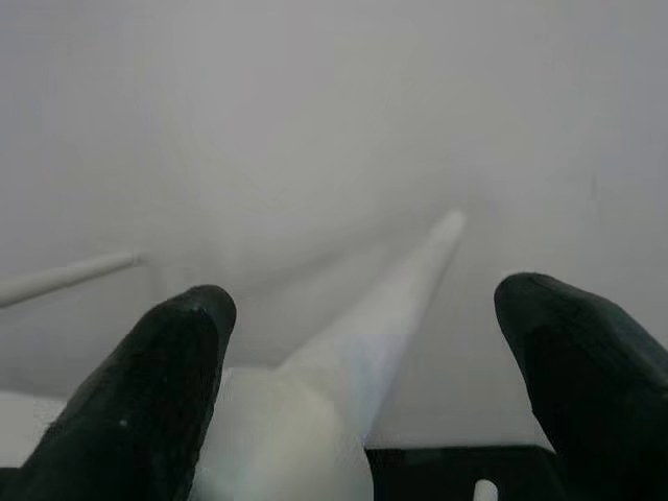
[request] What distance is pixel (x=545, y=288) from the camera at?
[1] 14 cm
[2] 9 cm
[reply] 2
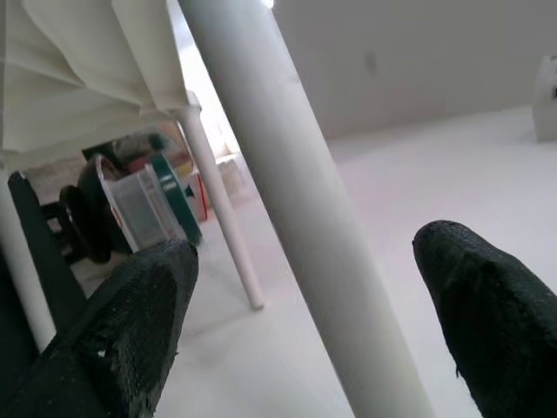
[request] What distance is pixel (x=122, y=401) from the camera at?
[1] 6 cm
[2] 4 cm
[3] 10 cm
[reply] 1
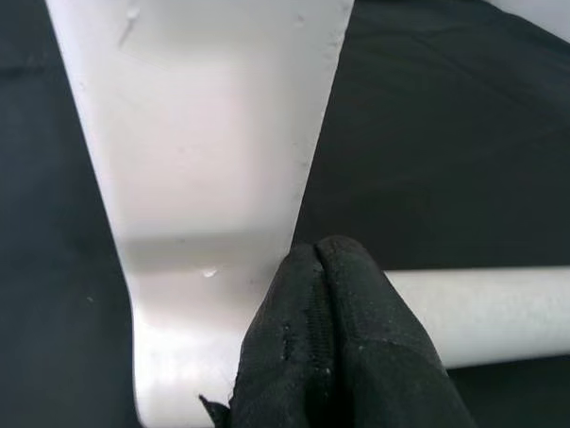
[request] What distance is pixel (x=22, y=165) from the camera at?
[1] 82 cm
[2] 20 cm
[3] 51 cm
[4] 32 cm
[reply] 2
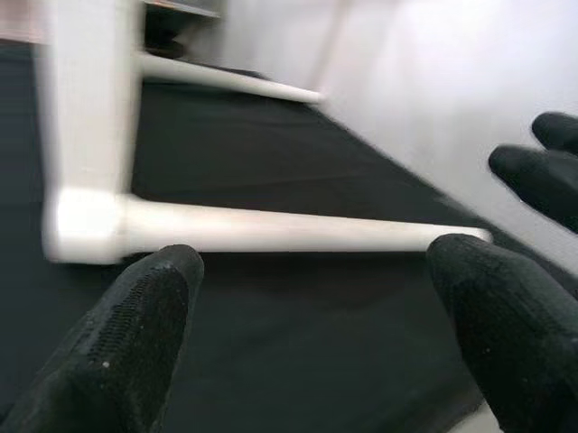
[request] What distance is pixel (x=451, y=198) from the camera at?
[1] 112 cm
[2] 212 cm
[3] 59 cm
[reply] 3
